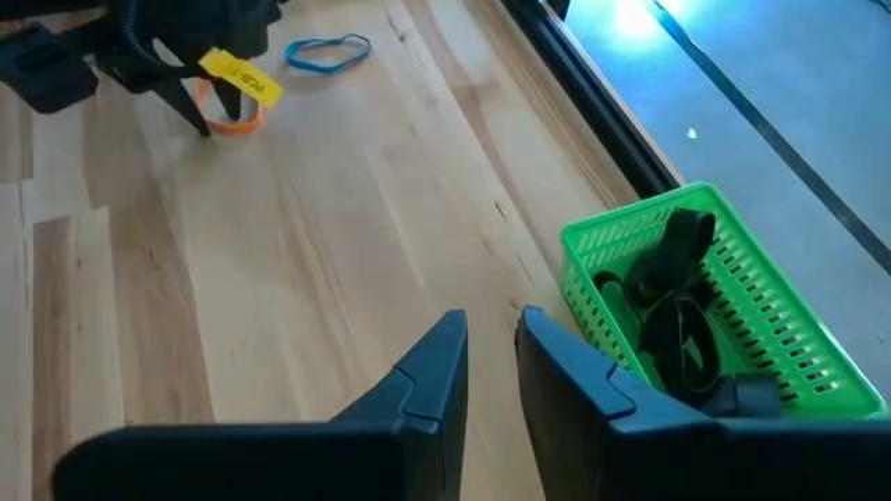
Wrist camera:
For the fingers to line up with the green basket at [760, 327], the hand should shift 6.8 inches to the right.
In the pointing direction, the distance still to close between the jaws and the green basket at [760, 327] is 5.6 inches.
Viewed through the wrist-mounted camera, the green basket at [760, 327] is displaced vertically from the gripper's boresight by 3.3 inches down.
